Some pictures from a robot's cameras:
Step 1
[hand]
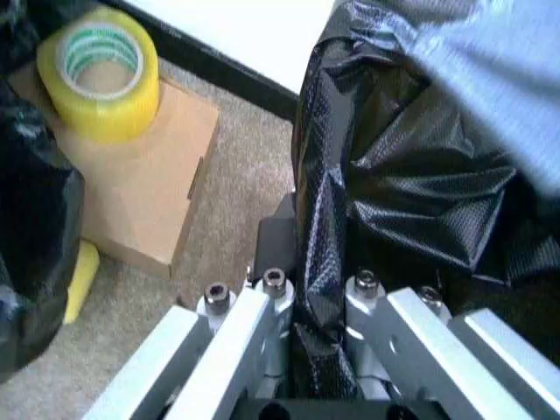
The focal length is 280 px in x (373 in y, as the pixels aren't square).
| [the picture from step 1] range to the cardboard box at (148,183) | 34.0 centimeters |
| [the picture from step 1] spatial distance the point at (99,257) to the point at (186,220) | 10.6 centimeters |
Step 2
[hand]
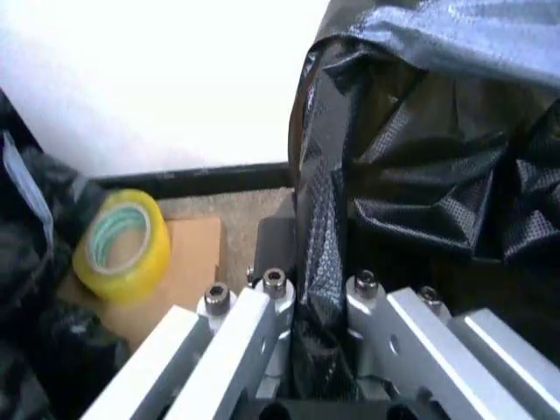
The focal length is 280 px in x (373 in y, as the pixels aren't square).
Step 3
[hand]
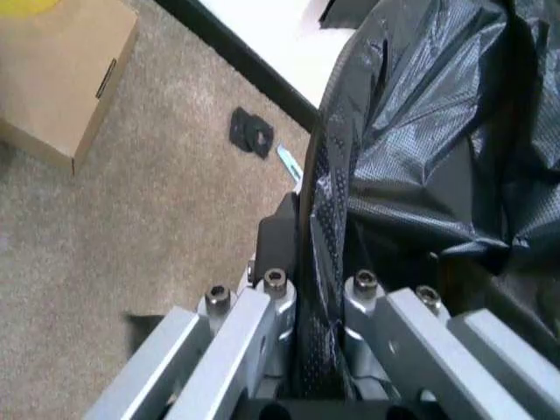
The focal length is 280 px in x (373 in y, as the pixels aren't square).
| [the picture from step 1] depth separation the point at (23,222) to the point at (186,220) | 13.4 centimeters |
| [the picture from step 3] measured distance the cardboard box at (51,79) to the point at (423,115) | 38.8 centimeters |
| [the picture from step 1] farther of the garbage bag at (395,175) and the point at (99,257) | the point at (99,257) |
